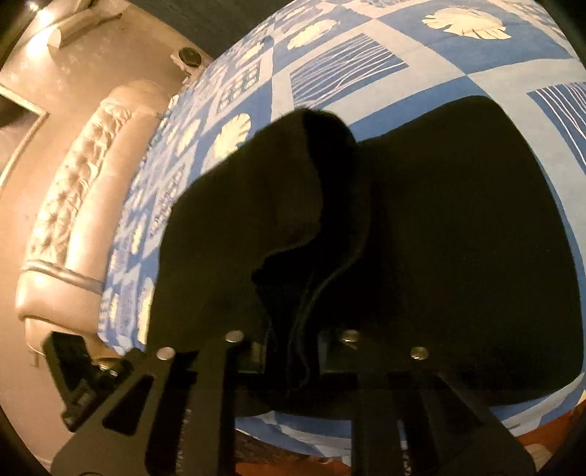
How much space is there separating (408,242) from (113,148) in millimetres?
1611

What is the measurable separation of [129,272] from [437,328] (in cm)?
73.6

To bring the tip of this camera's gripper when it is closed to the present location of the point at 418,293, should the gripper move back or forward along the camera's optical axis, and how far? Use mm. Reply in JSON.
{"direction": "back", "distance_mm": 32}

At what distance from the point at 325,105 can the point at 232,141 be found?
17.3cm

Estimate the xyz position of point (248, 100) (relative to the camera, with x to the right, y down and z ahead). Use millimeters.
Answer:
(-88, -260, 366)

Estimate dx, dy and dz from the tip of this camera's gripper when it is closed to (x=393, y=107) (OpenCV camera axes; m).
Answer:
(0.089, -0.155, 0.037)

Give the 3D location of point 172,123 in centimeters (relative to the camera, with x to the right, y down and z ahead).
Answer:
(-62.0, -57.7, 91.6)

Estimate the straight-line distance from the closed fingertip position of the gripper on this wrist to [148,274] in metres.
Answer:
0.423

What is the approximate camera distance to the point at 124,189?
1.008m

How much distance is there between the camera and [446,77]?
13.5 cm

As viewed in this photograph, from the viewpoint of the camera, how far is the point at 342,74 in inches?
8.87

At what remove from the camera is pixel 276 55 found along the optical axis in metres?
0.399

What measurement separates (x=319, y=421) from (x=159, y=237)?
1.481ft

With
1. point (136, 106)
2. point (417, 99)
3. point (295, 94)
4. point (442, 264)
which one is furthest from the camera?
point (136, 106)

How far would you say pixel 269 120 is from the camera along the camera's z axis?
0.284m

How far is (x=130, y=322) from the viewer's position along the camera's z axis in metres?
0.422

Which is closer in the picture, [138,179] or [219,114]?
[219,114]

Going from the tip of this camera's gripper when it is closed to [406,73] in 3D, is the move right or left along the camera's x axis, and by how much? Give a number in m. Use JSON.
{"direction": "right", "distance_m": 0.114}

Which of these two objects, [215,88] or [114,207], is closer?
[215,88]

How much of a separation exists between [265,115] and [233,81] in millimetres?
352

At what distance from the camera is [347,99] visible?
20.6 centimetres

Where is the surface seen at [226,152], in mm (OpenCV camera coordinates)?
(-108, -136, 330)

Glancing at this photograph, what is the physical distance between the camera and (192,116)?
25.53 inches

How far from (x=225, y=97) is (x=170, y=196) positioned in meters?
0.293

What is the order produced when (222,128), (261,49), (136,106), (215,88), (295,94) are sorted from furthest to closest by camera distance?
(136,106) > (215,88) > (261,49) > (222,128) > (295,94)

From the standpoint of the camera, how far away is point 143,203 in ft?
2.216

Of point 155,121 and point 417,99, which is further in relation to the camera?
point 155,121
